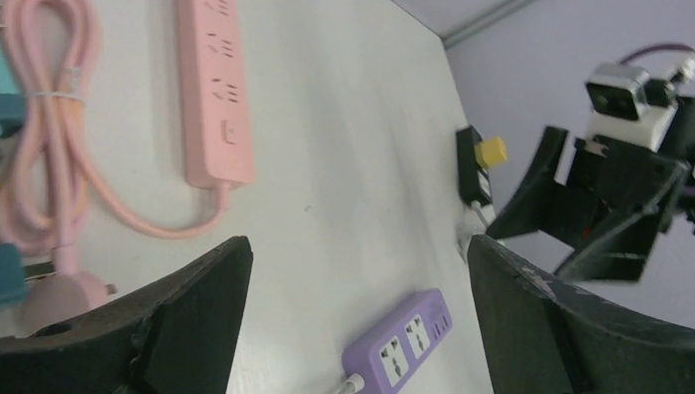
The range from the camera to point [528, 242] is 838 mm.
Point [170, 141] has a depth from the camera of 316 mm.
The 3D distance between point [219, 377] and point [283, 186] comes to 282 mm.
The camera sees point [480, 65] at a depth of 906 mm.
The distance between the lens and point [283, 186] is 392 mm.
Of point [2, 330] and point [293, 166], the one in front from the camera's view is point [2, 330].
